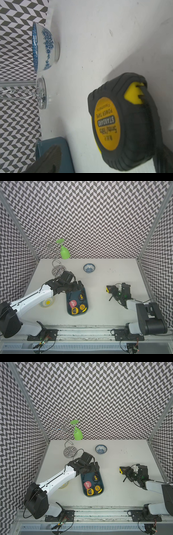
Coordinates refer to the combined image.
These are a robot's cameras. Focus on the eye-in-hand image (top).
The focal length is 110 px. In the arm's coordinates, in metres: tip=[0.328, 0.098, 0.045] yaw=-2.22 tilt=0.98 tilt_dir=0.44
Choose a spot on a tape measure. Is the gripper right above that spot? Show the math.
Tape measure: at (122, 123)
Where the gripper would land: (104, 147)
Offset right in the picture ≈ 0.020 m
Offset up in the picture ≈ 0.027 m
Picture right, in the arm's axes = (cos(yaw), sin(yaw)) = (cos(-2.22), sin(-2.22)) = (-0.605, -0.797)
Picture up, in the arm's axes = (-sin(yaw), cos(yaw)) = (0.797, -0.605)
Move = offset right × picture right + offset up × picture up = 0.020 × (-0.605, -0.797) + 0.027 × (0.797, -0.605) = (0.009, -0.032) m
Goal = tip + move = (0.328, 0.098) + (0.009, -0.032) = (0.337, 0.066) m
Distance to move = √(0.009² + (-0.032)²) = 0.033 m
Lined up (within 0.02 m)? 0.033 ≥ 0.02, so no
